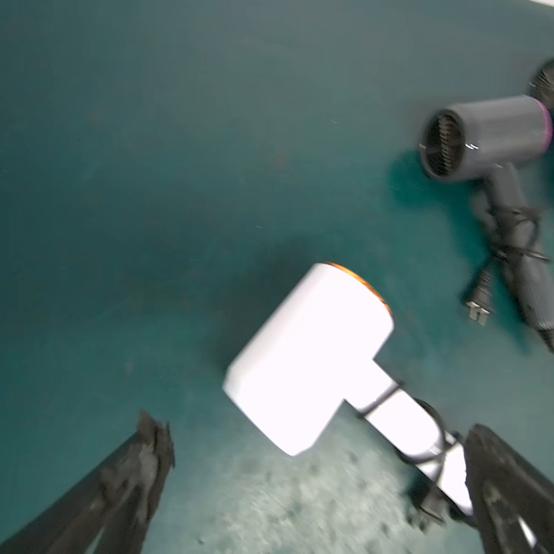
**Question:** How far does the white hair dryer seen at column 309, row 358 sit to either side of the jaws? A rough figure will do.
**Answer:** left 4 mm

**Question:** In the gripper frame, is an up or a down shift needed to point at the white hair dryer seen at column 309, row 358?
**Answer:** down

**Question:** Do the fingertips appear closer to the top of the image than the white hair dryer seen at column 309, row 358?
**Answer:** no

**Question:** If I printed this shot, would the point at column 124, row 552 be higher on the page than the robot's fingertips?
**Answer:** no

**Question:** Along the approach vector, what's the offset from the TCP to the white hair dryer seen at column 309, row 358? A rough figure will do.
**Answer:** ~92 mm

